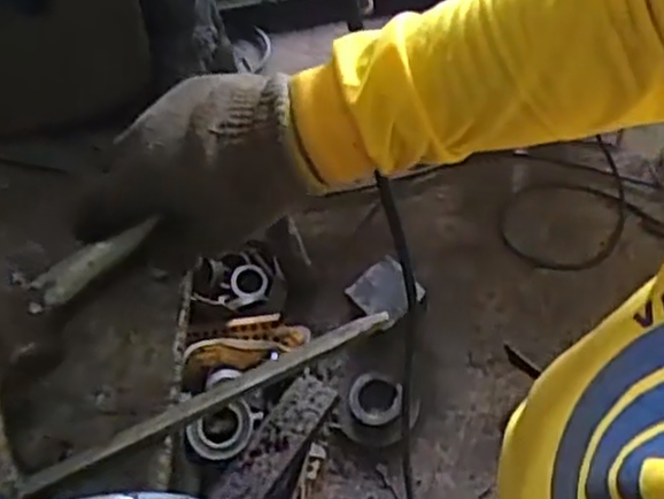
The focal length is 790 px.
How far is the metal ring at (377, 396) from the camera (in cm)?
124.9
